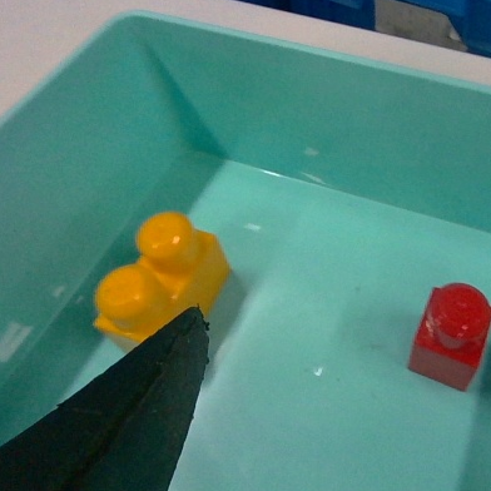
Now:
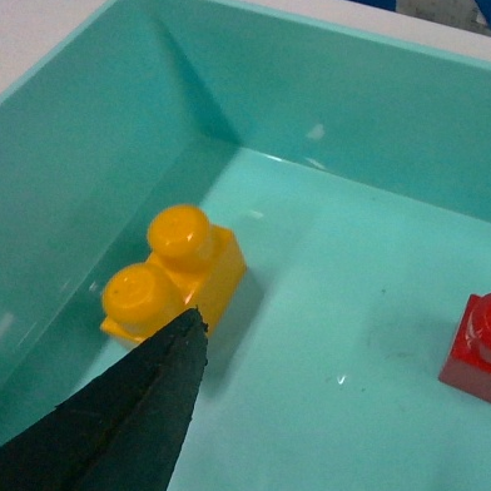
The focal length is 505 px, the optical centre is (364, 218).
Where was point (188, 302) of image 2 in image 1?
[175, 300]
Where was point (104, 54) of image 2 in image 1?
[96, 77]
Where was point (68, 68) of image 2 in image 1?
[63, 90]
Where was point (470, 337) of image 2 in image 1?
[431, 325]
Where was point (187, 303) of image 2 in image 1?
[174, 301]
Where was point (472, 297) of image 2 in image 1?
[433, 289]
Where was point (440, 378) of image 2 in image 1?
[409, 367]
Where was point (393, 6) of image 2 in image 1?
[373, 26]
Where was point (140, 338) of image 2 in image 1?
[133, 334]
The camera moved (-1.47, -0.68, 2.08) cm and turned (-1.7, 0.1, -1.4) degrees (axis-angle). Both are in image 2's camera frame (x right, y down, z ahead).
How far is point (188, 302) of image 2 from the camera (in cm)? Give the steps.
Same point in image 1: (175, 300)
Lens distortion: small
With the camera's turn undone = (175, 300) rotated by (1.7, -0.1, 1.4) degrees = (173, 280)
Shift in y = 280 - 302 = -22 px
Pixels from centre = 280 - 218 = 62 px
Depth = (focal length · move down - pixels from centre · move ahead) / shift = (505 · (-0.68) - 62 · 2.08) / (-22) = (-343.4 - 128.96) / (-22) = -472.36 / (-22) = 21.5 cm
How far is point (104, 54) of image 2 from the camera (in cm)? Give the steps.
Same point in image 1: (96, 77)
Lens distortion: small
With the camera's turn undone = (96, 77) rotated by (1.7, -0.1, 1.4) degrees = (96, 54)
Shift in x = 96 - 104 = -8 px, too small to triangulate
Depth ≈ 23.6 cm
